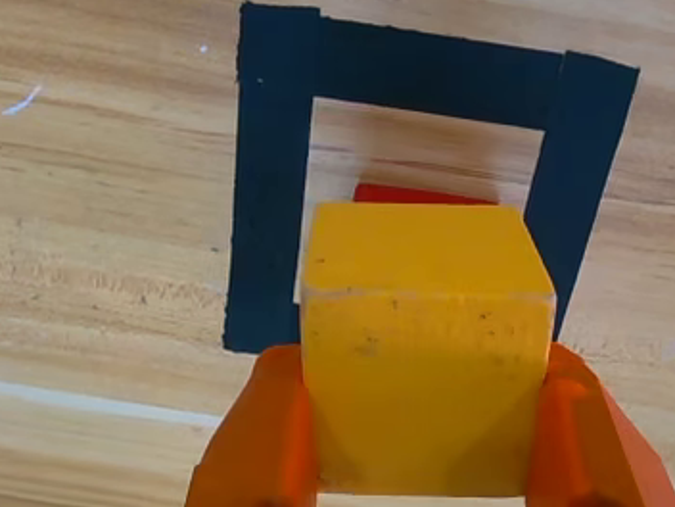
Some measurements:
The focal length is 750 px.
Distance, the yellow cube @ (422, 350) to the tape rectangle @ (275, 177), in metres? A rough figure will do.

About 0.10 metres apart.

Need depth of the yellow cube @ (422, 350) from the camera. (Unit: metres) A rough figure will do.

Depth: 0.12 metres.

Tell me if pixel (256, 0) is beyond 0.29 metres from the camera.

nope

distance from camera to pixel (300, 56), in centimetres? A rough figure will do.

20 centimetres or so.

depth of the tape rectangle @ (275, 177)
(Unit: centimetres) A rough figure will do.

It's 22 centimetres away.

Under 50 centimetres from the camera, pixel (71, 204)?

yep

